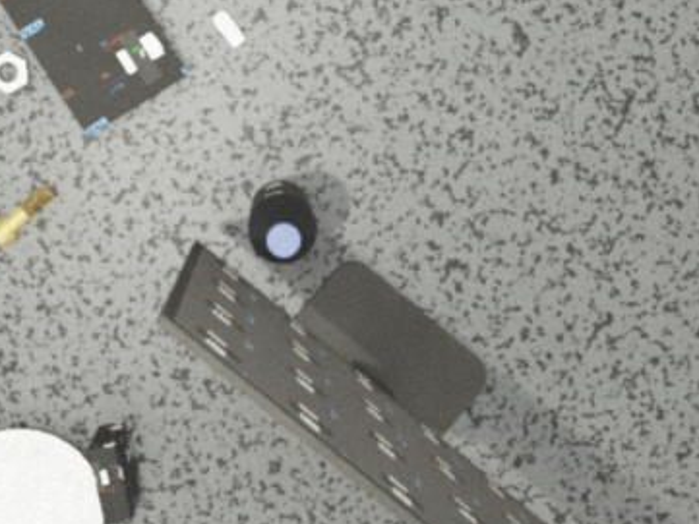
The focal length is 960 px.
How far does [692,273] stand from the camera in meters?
1.137

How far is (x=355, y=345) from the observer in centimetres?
110.8

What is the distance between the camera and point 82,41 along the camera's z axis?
1.001 metres

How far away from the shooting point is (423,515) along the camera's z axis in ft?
2.364

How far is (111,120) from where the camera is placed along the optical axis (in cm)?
101.9

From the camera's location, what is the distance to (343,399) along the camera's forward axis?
2.781ft

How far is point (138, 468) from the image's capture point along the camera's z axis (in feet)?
3.684

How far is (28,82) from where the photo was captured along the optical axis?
1.021 metres

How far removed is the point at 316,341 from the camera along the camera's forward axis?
0.978m
